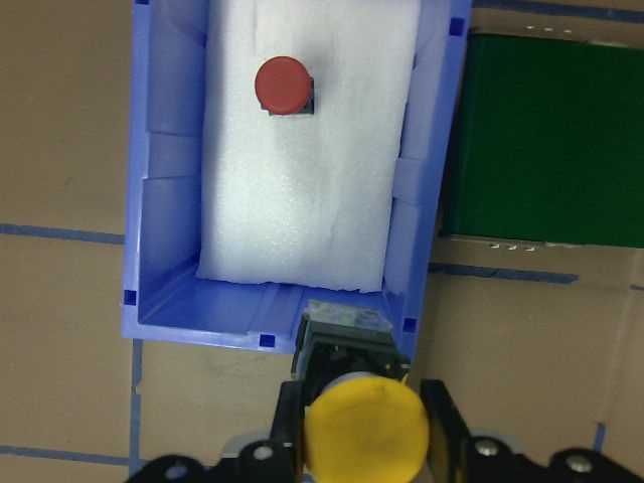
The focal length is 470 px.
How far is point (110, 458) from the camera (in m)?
0.487
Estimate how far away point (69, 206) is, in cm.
44.2
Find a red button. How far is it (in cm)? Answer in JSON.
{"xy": [283, 81], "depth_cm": 31.5}
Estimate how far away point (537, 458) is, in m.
0.482
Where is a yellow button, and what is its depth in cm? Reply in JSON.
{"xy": [367, 425], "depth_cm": 12.8}
